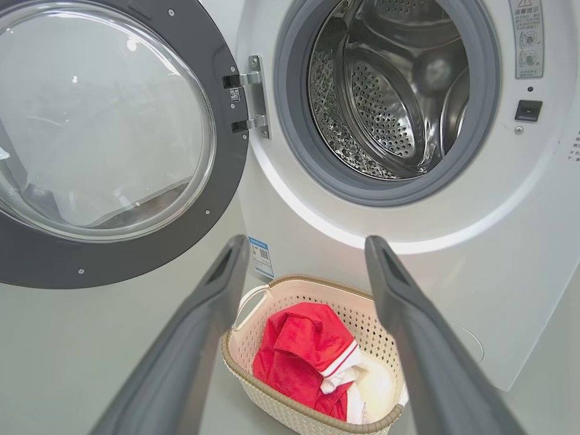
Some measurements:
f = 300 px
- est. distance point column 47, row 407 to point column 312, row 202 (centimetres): 62
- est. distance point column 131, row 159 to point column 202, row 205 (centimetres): 13
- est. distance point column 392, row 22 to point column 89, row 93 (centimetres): 63
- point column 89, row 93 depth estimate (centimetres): 34
